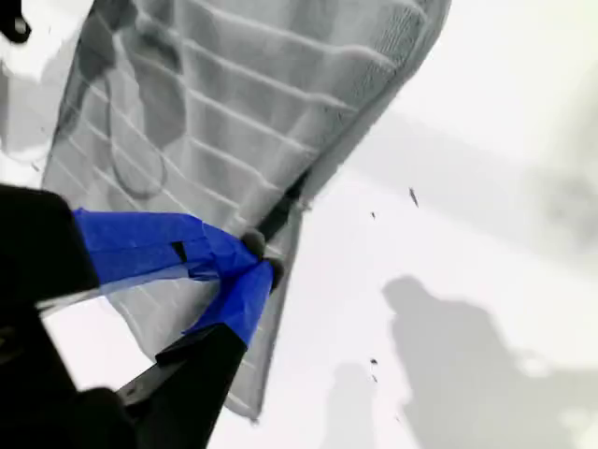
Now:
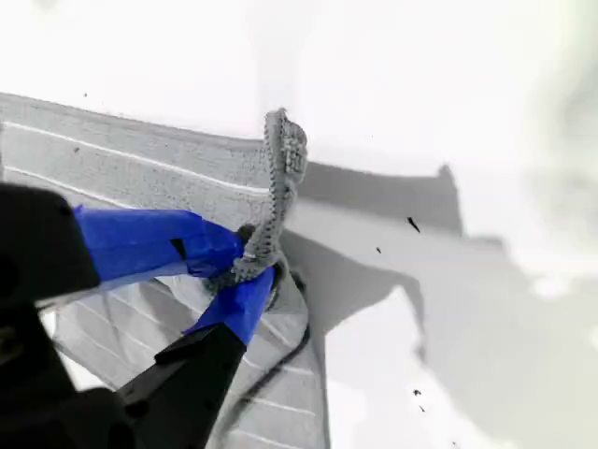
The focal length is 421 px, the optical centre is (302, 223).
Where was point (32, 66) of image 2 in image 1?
out of view
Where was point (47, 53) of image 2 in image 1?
out of view
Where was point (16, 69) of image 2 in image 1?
out of view
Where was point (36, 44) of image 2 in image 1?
out of view
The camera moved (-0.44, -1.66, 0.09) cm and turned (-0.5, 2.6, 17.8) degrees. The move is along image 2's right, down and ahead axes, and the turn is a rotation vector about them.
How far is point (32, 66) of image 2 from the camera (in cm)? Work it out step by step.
Match in image 1: out of view, so can't triangulate
Depth ≈ 29.2 cm
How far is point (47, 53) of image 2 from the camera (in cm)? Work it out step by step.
Match in image 1: out of view, so can't triangulate
Depth ≈ 28.1 cm
